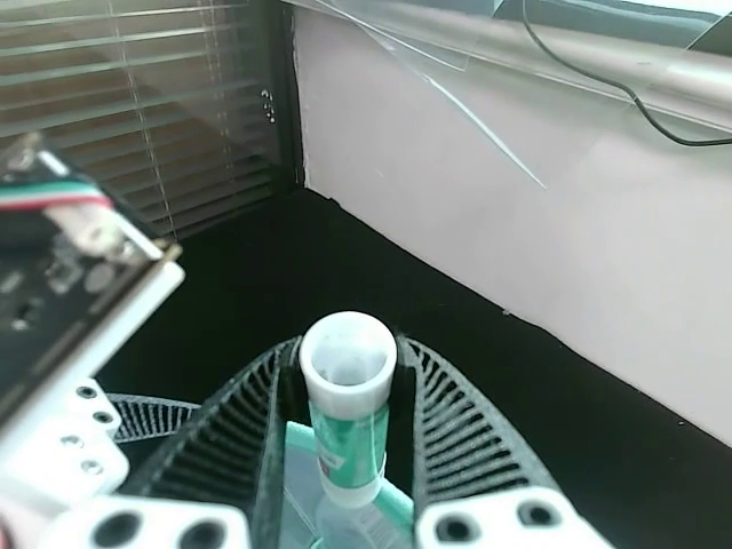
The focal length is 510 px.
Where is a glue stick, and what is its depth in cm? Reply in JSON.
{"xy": [347, 349], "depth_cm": 13.2}
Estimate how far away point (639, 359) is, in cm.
44.4
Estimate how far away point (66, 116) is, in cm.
53.0
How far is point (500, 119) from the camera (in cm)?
42.2
